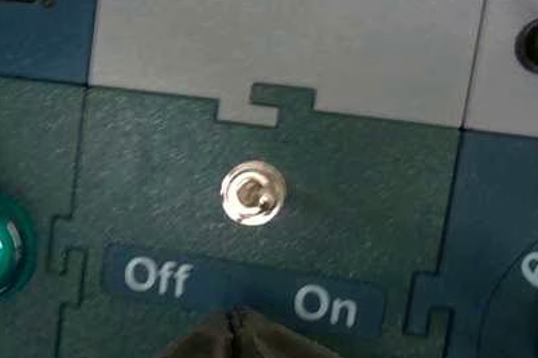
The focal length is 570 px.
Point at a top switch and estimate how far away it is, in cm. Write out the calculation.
Location: (254, 193)
Edges: (228, 218), (276, 170)
Apparent size = sqrt((276 - 228)^2 + (218 - 170)^2) = 68 px
Actual size ≈ 1.8 cm
Distance from the camera = focal length * actual size / apparent size = 570 * 1.8 / 68 = 15.1 cm
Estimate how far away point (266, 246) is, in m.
0.15
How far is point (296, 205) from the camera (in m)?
0.15
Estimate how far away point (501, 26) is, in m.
0.14
